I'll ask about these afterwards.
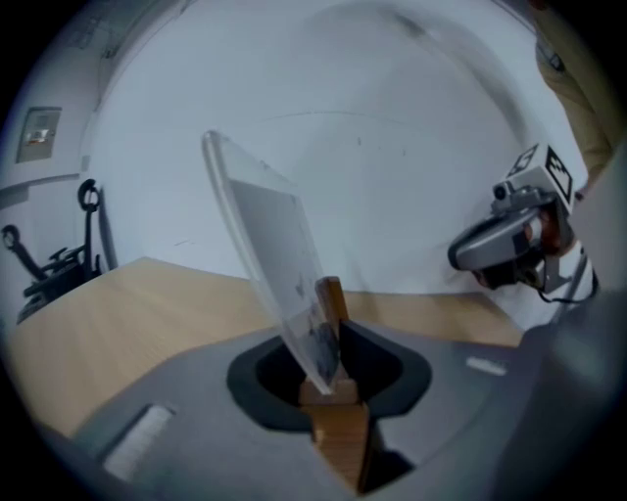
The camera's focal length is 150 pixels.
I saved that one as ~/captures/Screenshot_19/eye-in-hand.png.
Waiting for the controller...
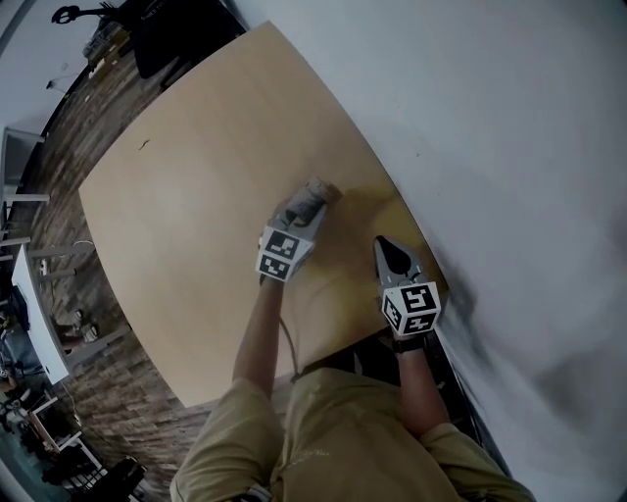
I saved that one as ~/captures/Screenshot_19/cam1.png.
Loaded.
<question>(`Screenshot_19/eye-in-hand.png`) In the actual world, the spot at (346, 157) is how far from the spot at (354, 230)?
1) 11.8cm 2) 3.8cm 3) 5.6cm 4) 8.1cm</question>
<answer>1)</answer>
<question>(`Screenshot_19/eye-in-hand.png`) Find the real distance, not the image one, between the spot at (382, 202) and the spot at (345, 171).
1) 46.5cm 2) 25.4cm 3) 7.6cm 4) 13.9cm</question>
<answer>3)</answer>
